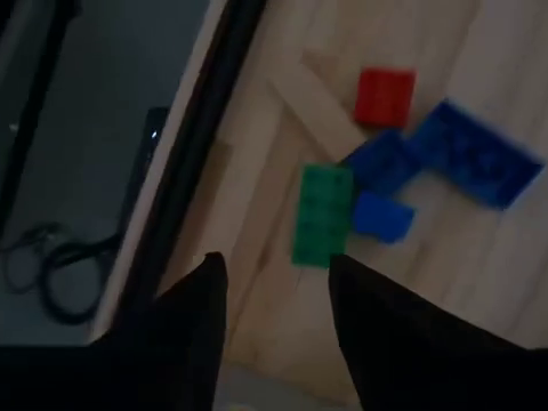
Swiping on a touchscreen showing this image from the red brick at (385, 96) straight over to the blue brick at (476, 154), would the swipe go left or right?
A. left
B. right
B
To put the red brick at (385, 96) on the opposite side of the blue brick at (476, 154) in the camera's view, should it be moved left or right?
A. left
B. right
B
